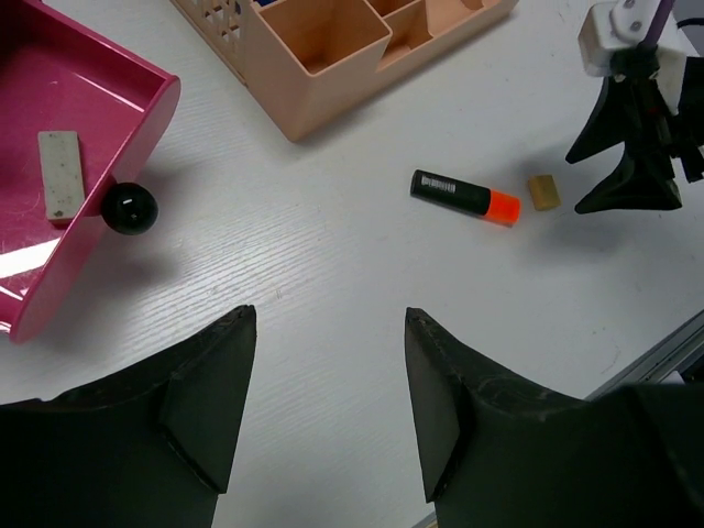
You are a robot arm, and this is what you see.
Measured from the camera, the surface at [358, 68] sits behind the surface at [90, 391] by twenty-six centimetres.
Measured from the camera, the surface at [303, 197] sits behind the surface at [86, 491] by thirty-one centimetres.
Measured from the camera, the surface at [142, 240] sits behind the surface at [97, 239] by seven centimetres.
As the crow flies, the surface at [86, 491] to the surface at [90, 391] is two centimetres.
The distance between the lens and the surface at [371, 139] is forty centimetres.
